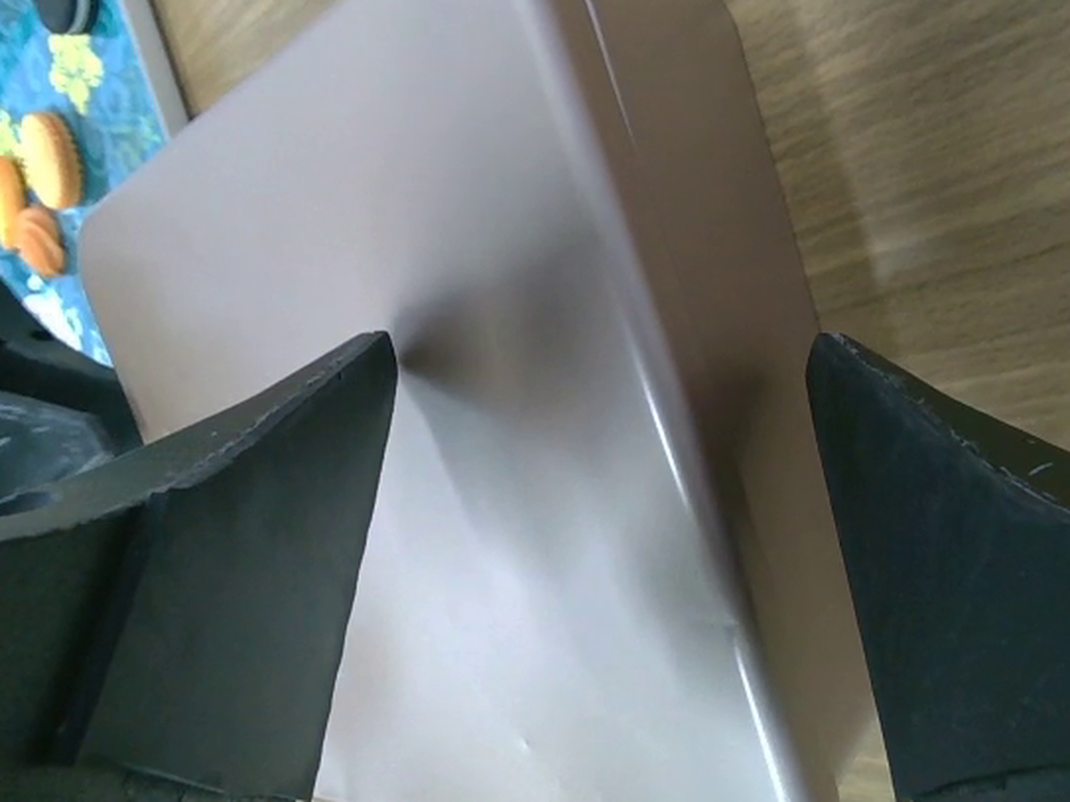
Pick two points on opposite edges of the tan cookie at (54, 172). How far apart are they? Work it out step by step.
True size ≈ 4.6 cm
Edge pixels: (41, 113), (62, 207)
Size in pixels = √((62 - 41)² + (207 - 113)²) = 96 px
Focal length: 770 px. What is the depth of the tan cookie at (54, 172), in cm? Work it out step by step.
Depth = focal length · true size / size in pixels = 770 · 4.6 / 96 = 36.9 cm
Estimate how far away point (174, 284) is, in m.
0.200
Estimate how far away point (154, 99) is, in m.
0.320
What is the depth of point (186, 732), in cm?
8.0
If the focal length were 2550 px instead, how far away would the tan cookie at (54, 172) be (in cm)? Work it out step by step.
Depth = focal length · true size / size in pixels = 2550 · 4.6 / 96 = 122.2 cm
